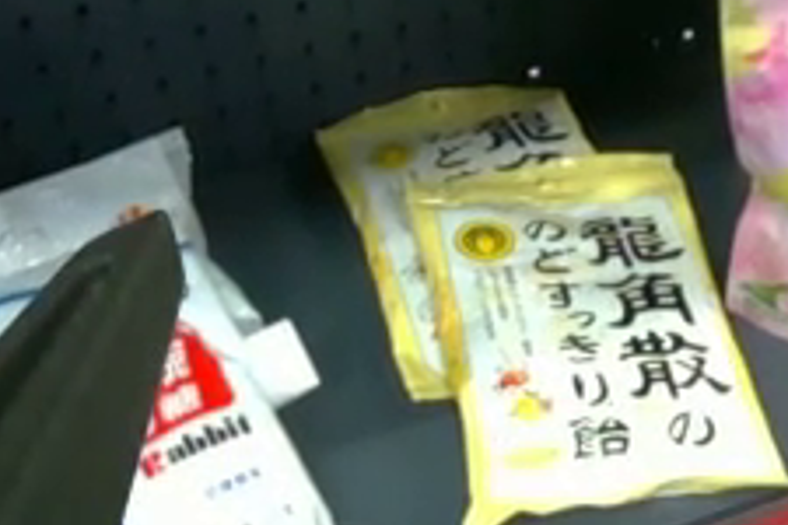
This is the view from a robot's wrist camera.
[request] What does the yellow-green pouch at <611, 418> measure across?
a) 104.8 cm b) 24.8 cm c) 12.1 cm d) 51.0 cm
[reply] c)
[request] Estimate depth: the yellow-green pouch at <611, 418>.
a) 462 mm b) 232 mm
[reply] a)
